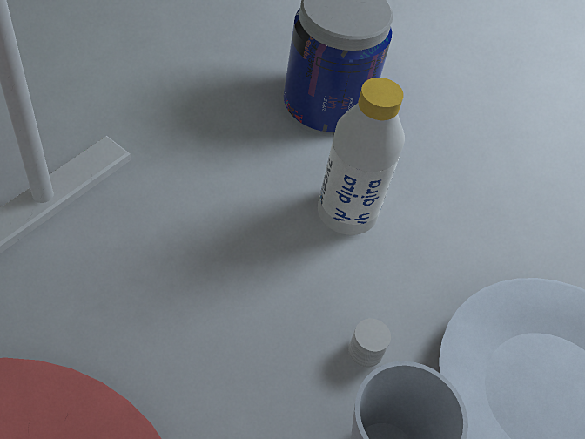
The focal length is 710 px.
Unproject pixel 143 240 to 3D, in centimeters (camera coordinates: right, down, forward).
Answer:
(-12.0, 1.7, 56.7)

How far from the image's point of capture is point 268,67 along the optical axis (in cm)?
70.6

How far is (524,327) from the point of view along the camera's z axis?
1.815 feet

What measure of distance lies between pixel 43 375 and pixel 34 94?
28.9 cm

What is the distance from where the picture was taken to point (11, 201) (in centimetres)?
56.0

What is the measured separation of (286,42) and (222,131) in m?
0.145

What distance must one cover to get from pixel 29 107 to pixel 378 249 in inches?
11.46

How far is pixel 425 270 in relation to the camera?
582 mm

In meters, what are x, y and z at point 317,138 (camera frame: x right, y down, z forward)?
(0.023, -0.075, 0.656)

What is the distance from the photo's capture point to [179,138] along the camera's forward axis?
25.07 inches

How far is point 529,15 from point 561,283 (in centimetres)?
37.9

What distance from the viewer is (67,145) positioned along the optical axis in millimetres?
617

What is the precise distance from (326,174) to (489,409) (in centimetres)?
21.3

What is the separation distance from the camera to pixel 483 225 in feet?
2.026

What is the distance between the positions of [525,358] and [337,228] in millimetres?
177

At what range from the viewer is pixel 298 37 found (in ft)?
1.965

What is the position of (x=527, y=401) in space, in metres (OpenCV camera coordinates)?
(0.171, 0.132, 0.518)

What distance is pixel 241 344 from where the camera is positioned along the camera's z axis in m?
0.523
